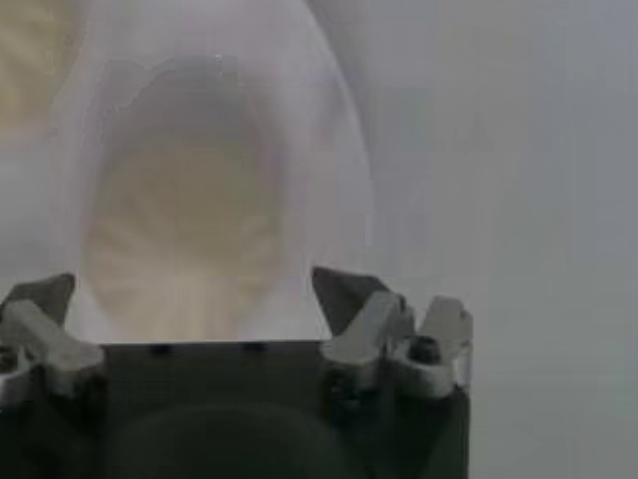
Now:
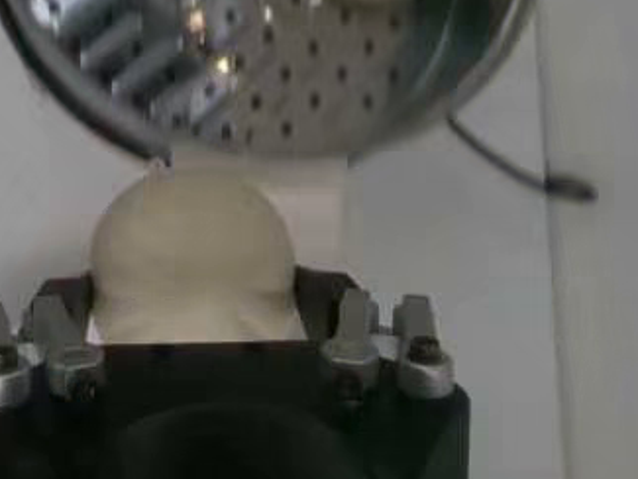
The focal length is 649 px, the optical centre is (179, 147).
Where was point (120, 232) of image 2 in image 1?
moved
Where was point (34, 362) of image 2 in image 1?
on the gripper
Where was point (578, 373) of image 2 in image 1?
out of view
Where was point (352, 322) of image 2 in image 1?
on the gripper
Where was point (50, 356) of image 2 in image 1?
on the gripper
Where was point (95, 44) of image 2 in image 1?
out of view
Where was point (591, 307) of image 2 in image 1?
out of view
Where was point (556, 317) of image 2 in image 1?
out of view
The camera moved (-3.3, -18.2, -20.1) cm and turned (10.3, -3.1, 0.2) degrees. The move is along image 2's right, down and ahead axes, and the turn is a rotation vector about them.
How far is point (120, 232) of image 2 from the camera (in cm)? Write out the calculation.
Match in image 1: it moved, so can't triangulate
Estimated depth ~ 22.9 cm
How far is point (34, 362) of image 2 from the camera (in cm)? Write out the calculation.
Match in image 1: it moves with the camera, so can't triangulate
Estimated depth ~ 15.9 cm
